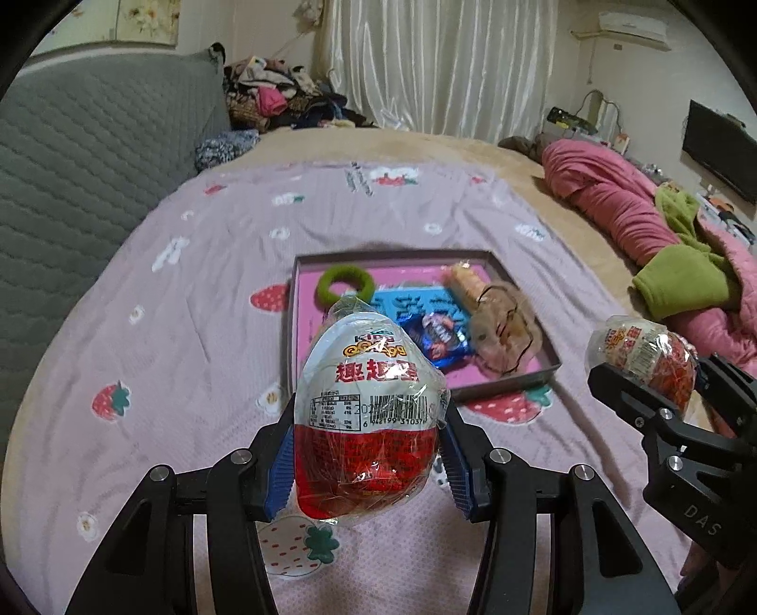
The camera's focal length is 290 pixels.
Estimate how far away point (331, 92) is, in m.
1.611
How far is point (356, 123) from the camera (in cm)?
173.4
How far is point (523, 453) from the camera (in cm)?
24.3
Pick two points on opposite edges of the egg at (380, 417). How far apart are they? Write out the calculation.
Physical size: about 4.9 cm
Edges: (294, 397), (438, 432)
Apparent size = sqrt((438 - 294)^2 + (432 - 397)^2) = 148 px
